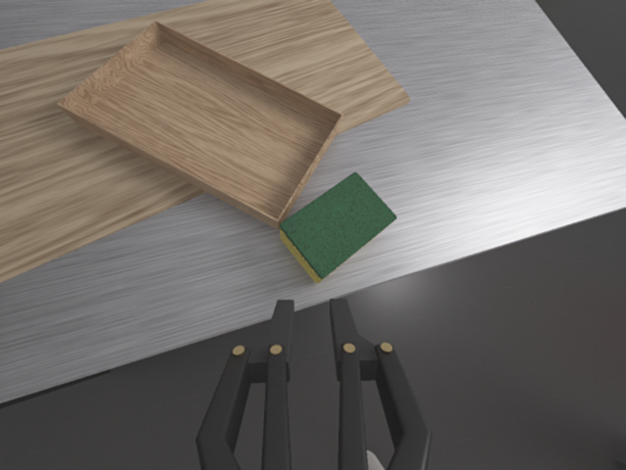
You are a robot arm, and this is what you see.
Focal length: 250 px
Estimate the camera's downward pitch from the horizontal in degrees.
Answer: 71
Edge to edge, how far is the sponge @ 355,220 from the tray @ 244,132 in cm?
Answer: 0.6
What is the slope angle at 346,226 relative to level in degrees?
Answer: 0
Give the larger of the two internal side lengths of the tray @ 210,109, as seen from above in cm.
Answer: 24.4
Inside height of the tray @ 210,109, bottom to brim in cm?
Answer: 2.3
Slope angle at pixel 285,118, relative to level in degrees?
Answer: 0
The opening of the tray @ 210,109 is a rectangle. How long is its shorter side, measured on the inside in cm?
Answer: 14.5
